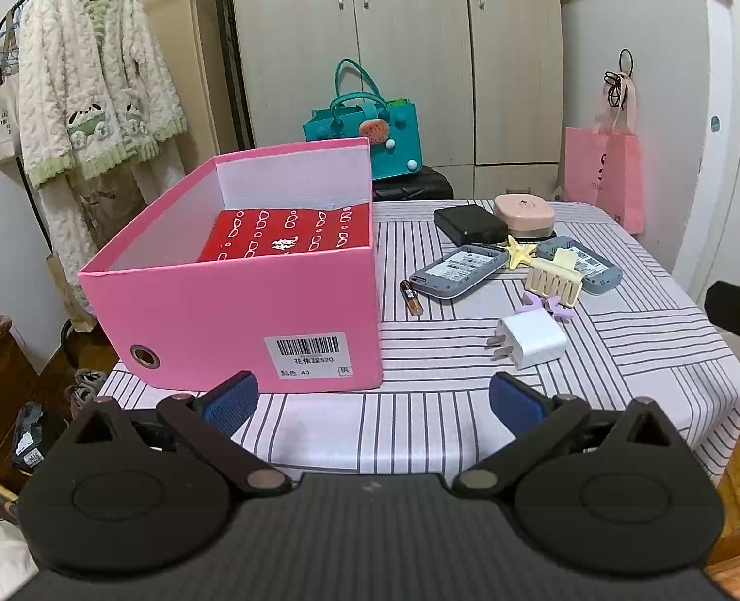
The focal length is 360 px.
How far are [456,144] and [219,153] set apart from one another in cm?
82.4

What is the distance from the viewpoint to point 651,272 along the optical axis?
1.080 ft

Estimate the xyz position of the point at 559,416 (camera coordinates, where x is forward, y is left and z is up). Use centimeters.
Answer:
(7.7, -4.7, -2.9)

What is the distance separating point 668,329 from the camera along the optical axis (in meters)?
0.256

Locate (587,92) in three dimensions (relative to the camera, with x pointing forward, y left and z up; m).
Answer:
(0.877, -0.712, 0.676)

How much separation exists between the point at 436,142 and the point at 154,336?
108.3cm

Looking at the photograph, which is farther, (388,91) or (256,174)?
(388,91)

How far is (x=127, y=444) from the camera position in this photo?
0.062 m

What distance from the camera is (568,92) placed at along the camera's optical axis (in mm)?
986

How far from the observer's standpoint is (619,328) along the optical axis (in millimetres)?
266

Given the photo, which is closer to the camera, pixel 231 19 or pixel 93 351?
pixel 231 19

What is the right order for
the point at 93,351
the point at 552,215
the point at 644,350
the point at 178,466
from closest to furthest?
the point at 178,466
the point at 644,350
the point at 552,215
the point at 93,351

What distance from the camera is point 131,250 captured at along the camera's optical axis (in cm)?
25.8

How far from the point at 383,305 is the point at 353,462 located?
0.155 metres

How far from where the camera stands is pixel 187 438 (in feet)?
0.229

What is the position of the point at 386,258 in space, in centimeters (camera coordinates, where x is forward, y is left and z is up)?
(38.8, -1.7, 4.6)

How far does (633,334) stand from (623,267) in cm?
12.1

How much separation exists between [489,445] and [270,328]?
0.149m

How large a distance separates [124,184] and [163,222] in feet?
3.664

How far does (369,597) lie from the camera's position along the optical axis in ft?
0.119

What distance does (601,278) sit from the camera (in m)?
0.308

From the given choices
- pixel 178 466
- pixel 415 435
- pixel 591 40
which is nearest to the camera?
pixel 178 466

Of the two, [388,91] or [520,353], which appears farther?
[388,91]
